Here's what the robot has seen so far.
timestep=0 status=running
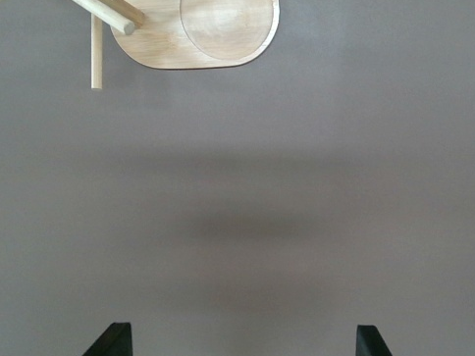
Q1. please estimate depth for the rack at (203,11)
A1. approx. 495 mm

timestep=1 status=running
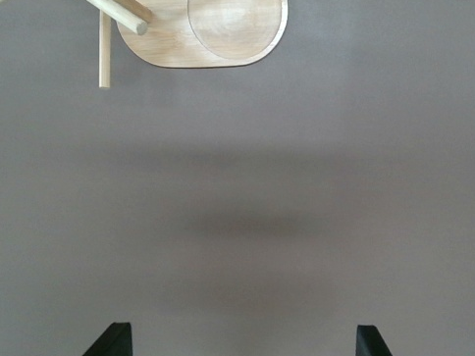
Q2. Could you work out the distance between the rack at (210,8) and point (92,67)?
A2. approx. 174 mm

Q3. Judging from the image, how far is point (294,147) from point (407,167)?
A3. approx. 169 mm

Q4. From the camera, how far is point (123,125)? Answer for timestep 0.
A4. approx. 542 mm

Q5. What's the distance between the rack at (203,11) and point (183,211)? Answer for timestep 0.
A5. approx. 275 mm

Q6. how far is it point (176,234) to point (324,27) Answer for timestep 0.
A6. approx. 359 mm

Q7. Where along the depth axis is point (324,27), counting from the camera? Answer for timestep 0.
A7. approx. 497 mm

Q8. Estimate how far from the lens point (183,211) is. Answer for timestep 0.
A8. approx. 569 mm

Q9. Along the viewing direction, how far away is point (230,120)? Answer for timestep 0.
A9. approx. 533 mm

